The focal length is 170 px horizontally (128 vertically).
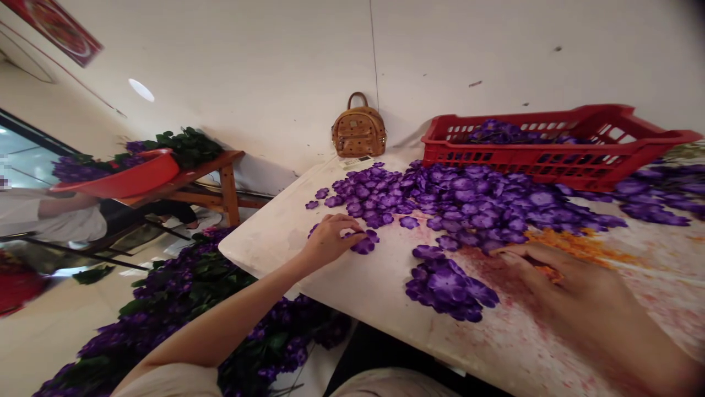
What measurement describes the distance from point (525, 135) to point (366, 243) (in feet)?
1.589

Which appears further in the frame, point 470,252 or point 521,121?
point 521,121

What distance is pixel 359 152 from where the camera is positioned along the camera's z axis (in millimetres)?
625

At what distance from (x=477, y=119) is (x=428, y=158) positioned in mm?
257

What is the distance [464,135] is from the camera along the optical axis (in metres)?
0.550

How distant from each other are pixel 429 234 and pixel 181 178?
1.282 meters

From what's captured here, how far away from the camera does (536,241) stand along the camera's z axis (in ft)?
0.950

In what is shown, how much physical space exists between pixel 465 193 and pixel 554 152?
0.592 feet

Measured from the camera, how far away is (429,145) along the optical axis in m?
0.410

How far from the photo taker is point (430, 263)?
284mm

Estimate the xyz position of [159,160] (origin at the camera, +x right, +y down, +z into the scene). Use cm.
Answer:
(-98.9, -25.4, 92.0)

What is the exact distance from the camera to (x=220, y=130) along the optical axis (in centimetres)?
112.1

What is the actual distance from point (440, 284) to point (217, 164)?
137.9 centimetres

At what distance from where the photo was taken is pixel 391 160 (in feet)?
2.026

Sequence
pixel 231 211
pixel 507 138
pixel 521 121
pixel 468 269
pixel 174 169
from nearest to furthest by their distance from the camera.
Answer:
1. pixel 468 269
2. pixel 507 138
3. pixel 521 121
4. pixel 174 169
5. pixel 231 211

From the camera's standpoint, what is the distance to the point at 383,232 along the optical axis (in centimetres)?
36.7

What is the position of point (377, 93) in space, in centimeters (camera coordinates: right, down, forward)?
(10.7, -44.8, 56.3)

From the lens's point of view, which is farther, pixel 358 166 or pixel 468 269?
pixel 358 166

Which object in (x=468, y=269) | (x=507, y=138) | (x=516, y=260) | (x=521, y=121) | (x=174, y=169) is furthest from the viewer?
(x=174, y=169)

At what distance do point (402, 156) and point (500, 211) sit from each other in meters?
0.394

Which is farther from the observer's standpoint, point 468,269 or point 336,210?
point 336,210

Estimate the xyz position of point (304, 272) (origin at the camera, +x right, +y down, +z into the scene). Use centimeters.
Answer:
(-6.1, 15.3, 26.0)

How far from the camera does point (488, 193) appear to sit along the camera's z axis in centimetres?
34.4
